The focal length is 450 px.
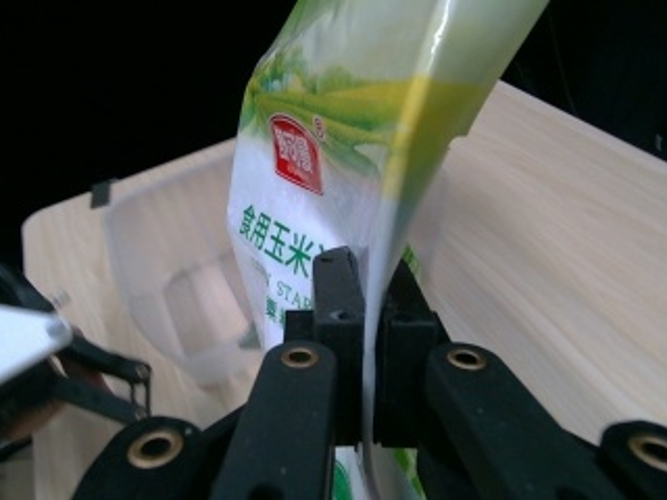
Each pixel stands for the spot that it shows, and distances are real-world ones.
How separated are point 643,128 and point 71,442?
1463 millimetres

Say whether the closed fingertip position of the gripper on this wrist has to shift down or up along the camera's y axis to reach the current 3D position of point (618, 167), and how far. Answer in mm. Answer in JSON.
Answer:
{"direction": "up", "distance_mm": 89}

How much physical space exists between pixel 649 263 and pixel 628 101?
1.105 meters

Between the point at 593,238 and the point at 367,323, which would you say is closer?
the point at 367,323

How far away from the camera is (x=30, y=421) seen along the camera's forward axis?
0.207m

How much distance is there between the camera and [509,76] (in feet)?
4.894

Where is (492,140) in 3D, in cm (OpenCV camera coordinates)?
(17.8, -12.3, 51.6)

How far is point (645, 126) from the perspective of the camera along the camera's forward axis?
1.246 metres

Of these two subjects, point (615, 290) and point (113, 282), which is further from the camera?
point (113, 282)

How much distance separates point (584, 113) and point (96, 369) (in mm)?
1504

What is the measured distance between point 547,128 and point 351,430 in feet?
1.742

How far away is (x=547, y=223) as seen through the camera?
1.368 feet

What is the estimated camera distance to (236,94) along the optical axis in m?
1.009

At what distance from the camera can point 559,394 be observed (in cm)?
30.5

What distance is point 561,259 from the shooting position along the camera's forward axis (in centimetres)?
38.6

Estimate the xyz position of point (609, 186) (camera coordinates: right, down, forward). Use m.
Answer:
(0.264, -0.061, 0.445)

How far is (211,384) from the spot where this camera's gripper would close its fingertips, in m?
0.256

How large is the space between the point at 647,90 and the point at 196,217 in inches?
50.44

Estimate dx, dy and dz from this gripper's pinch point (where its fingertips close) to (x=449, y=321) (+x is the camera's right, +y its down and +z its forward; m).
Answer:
(0.085, 0.049, 0.240)

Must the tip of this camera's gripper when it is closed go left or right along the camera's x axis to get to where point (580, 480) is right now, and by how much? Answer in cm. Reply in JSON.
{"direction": "right", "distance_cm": 2.3}

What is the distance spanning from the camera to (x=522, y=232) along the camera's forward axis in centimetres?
41.3

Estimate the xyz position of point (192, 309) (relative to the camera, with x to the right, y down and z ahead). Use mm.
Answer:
(-120, 51, 381)

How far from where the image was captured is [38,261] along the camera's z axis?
43.6 centimetres

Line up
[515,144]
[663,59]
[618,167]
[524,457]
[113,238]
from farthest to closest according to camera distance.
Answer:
[663,59], [515,144], [618,167], [113,238], [524,457]

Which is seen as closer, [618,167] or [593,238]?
[593,238]

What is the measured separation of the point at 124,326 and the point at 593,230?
413 mm

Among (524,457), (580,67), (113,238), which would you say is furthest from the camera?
(580,67)
